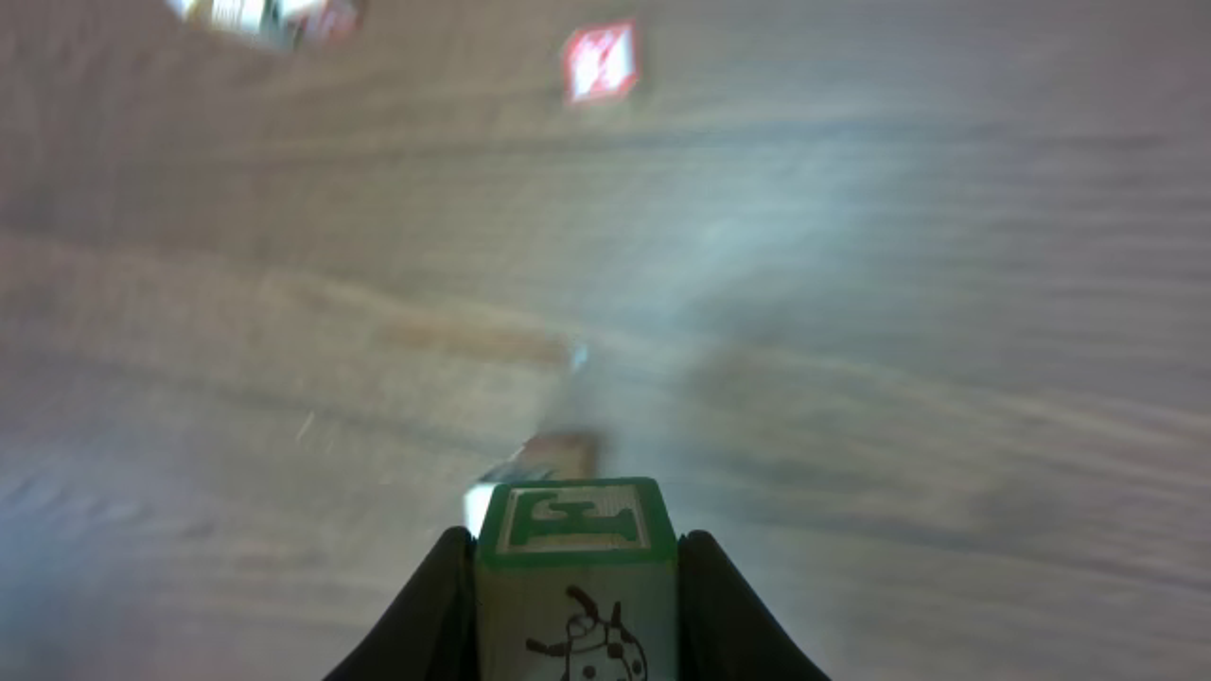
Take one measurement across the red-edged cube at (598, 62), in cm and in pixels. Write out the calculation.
True size ≈ 3.4 cm
Edges: (565, 65), (637, 59)
Apparent size = √((637 - 565)² + (65 - 59)²) = 72 px
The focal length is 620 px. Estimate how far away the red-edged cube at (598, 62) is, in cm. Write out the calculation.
Depth = focal length × true size / apparent size = 620 × 3.4 / 72 = 29.3 cm
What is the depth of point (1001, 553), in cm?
28.9
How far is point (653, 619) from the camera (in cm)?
7.9
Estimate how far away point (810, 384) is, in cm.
30.2
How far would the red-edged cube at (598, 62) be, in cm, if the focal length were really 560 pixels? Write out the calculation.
Depth = focal length × true size / apparent size = 560 × 3.4 / 72 = 26.4 cm
